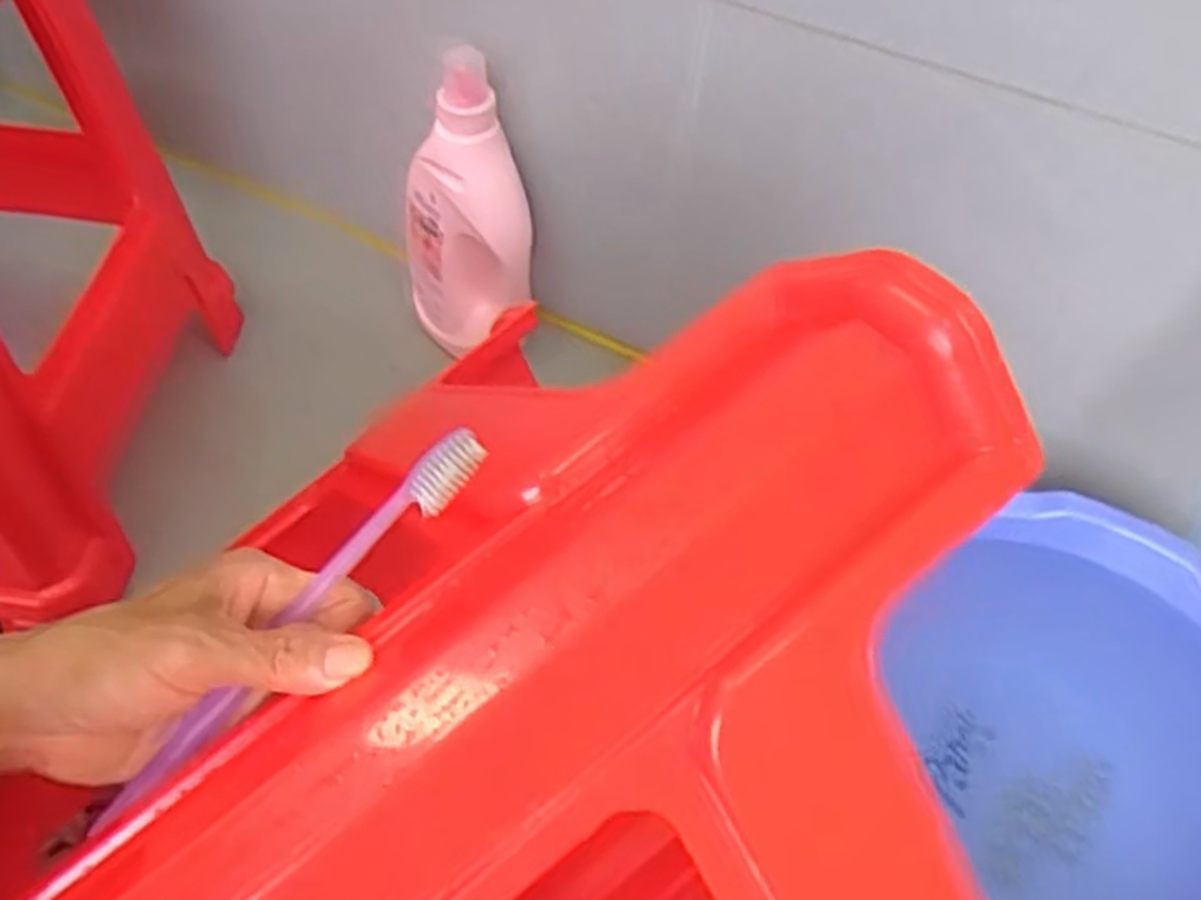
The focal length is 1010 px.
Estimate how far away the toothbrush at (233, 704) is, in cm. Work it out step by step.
Opposite edges: (476, 436), (92, 835)
Physical span across the view ≈ 18.9 cm
Apparent span = √((476 - 92)² + (835 - 436)²) = 554 px
Depth = focal length · physical span / apparent span = 1010 · 18.9 / 554 = 34.5 cm
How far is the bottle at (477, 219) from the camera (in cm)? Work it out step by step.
Opposite edges: (448, 48), (476, 346)
Physical span across the view ≈ 27.5 cm
Apparent span = √((476 - 448)² + (346 - 48)²) = 299 px
Depth = focal length · physical span / apparent span = 1010 · 27.5 / 299 = 92.9 cm
